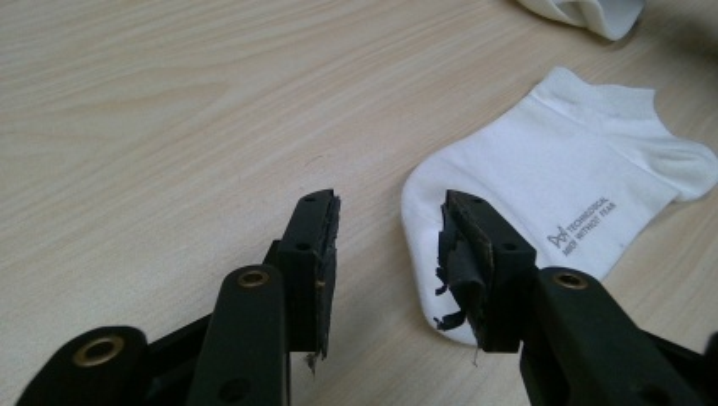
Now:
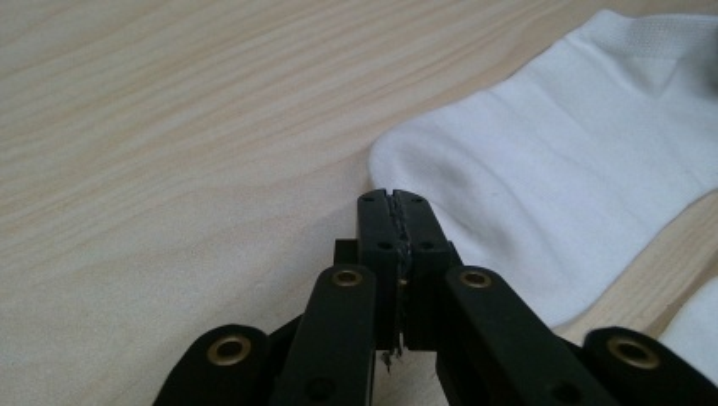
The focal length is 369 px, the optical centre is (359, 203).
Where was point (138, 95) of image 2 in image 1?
[108, 17]
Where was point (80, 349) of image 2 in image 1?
[71, 149]
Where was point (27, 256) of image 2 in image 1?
[32, 102]
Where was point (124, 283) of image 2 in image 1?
[100, 117]
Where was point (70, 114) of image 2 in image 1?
[57, 26]
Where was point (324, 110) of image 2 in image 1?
[244, 29]
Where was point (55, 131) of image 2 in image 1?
[47, 35]
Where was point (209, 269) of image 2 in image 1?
[159, 111]
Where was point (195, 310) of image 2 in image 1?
[149, 131]
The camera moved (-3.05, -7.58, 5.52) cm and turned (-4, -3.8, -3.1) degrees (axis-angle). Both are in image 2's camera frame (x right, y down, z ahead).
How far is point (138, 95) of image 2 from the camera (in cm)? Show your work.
In image 1: (108, 17)
Lens distortion: small
With the camera's turn undone = (108, 17) rotated by (4, 3.8, 3.1) degrees = (144, -21)
Parallax in y = -21 - 95 = -116 px
Pixels from centre = -21 - 203 = -224 px
Depth = (focal length * move down - pixels from centre * move ahead) / parallax = (369 * (-7.58) - (-224) * 5.52) / (-116) = (-2797.02 - (-1236.48)) / (-116) = -1560.54 / (-116) = 13.5 cm
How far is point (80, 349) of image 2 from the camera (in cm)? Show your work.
In image 1: (71, 149)
Lens distortion: small
With the camera's turn undone = (71, 149) rotated by (4, 3.8, 3.1) degrees = (109, 111)
Parallax in y = 111 - 349 = -238 px
Pixels from centre = 111 - 203 = -92 px
Depth = (focal length * move down - pixels from centre * move ahead) / parallax = (369 * (-7.58) - (-92) * 5.52) / (-238) = (-2797.02 - (-507.84)) / (-238) = -2289.18 / (-238) = 9.6 cm
